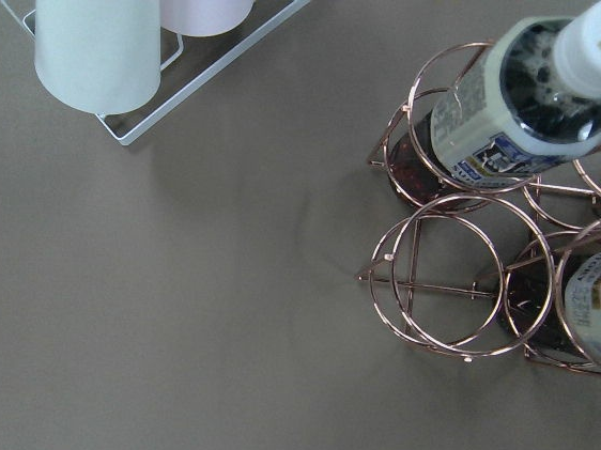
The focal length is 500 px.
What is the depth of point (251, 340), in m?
0.368
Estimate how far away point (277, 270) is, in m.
0.374
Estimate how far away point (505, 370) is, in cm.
36.3
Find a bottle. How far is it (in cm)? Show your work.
Location: (521, 117)
Edge pixels: (498, 41), (549, 167)
Apparent size = sqrt((549 - 498)^2 + (167 - 41)^2) = 136 px
Physical size ≈ 5.8 cm
Depth = focal length * physical size / apparent size = 500 * 5.8 / 136 = 21.3 cm
